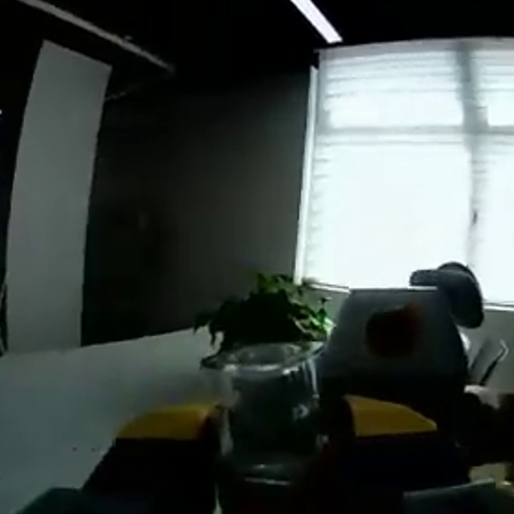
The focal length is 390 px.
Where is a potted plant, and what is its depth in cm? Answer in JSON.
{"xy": [265, 312], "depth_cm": 112.5}
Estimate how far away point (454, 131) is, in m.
2.312
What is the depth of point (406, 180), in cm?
247.5
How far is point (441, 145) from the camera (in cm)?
235.9
